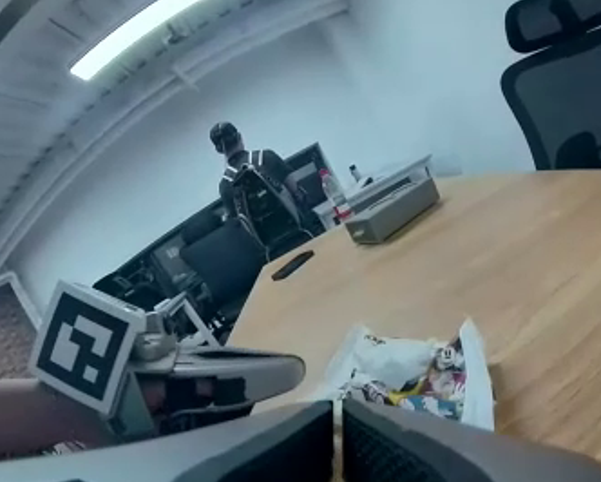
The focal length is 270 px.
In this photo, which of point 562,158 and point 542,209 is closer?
point 542,209

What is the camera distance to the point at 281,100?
2714 mm

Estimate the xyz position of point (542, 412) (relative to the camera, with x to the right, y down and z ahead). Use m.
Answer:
(0.151, 0.106, 0.113)

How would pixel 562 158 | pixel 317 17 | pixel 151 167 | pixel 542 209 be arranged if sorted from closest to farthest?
pixel 542 209 → pixel 562 158 → pixel 317 17 → pixel 151 167

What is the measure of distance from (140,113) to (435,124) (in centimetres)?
254.5

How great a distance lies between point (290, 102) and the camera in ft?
8.919

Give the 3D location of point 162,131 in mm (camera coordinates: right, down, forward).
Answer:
(-1504, -1195, 2792)

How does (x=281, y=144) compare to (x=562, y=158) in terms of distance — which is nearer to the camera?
(x=562, y=158)

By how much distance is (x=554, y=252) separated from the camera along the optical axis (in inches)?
9.40

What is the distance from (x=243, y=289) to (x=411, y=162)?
5.459 feet

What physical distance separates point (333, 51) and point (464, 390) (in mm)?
3196

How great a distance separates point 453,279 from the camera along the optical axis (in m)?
0.317

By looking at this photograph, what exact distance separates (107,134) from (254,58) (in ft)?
5.289

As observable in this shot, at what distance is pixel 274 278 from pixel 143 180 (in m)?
2.773

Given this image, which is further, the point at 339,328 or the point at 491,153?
the point at 491,153

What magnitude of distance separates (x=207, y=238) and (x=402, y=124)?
1.939 meters

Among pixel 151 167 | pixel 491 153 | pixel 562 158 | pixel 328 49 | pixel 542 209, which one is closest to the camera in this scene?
pixel 542 209

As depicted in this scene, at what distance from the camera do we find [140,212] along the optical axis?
2977mm

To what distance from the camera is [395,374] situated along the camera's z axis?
6.66 inches

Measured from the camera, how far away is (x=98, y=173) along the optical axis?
2.894 metres

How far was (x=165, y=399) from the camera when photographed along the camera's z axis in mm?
172

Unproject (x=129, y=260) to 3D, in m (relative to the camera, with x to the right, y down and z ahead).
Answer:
(-2.074, 0.194, 3.092)

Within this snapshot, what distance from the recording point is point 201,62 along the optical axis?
2.169 metres
